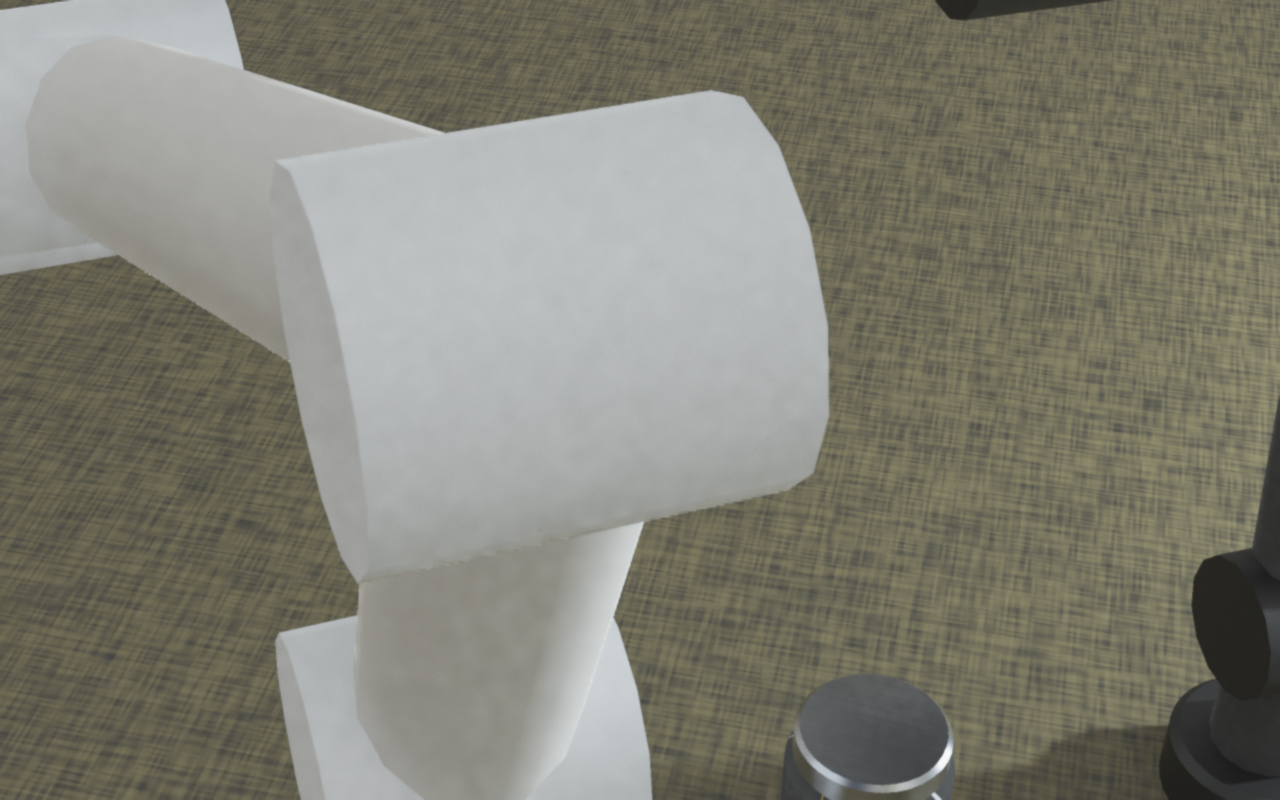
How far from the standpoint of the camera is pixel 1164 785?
37.87 inches

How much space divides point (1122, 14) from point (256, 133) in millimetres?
1078

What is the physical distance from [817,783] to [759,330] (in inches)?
15.71

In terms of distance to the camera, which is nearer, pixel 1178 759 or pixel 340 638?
pixel 340 638

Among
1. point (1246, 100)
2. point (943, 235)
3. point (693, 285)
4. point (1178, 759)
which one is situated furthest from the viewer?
point (1246, 100)

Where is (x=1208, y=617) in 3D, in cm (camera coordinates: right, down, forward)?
(24.4, 9.3, 90.9)

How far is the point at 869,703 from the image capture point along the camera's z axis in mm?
848

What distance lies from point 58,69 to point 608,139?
13.94 inches

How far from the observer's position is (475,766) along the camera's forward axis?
65.0cm

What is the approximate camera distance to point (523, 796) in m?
0.689

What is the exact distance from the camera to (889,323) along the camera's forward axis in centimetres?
124.5

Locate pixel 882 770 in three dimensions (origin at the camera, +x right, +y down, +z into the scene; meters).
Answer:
(0.094, 0.144, 0.820)

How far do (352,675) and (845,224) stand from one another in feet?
2.307

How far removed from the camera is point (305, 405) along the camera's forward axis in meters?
0.521

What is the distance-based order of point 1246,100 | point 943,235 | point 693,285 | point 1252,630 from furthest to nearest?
point 1246,100
point 943,235
point 1252,630
point 693,285

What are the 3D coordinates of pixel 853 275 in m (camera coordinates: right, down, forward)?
(0.129, -0.075, 1.283)

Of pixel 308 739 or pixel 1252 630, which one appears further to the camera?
pixel 1252 630

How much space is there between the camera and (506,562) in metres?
0.525

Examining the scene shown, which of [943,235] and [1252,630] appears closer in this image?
[1252,630]

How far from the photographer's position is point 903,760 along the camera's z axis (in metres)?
0.825

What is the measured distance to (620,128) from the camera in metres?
0.482

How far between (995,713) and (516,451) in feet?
1.958

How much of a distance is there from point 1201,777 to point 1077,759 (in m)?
0.067
